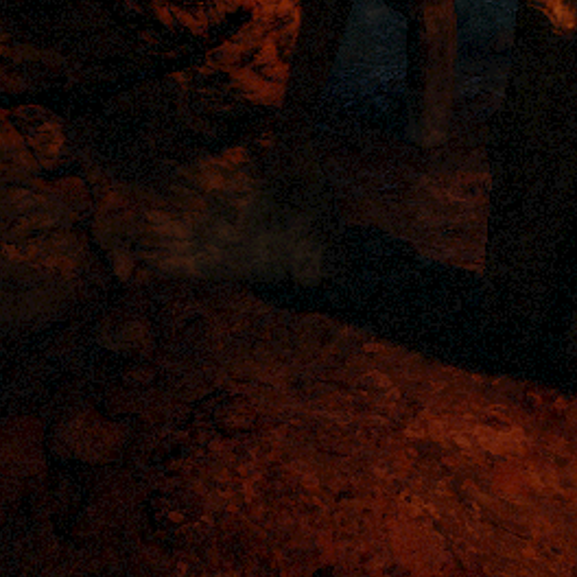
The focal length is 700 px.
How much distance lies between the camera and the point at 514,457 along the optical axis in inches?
108

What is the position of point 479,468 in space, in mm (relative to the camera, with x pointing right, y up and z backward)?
(620, -596, -2707)

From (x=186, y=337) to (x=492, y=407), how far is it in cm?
128

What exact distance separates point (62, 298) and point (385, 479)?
5.40 ft

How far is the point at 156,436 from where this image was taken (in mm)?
2712

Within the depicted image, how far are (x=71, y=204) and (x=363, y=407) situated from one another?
4.87 ft

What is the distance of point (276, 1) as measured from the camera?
239 centimetres

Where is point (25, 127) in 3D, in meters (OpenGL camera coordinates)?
(-1.07, 0.65, -2.63)

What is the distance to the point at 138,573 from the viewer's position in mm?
2283

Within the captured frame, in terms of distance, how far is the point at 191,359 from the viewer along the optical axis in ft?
10.4

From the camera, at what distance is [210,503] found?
246 cm

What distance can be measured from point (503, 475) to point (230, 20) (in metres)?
1.81

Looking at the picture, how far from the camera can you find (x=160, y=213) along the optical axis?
3289 millimetres

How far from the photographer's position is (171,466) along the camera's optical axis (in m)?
2.56

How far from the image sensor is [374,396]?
298 cm

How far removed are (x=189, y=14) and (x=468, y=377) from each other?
182cm

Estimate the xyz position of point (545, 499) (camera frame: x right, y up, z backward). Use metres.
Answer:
(0.80, -0.66, -2.63)
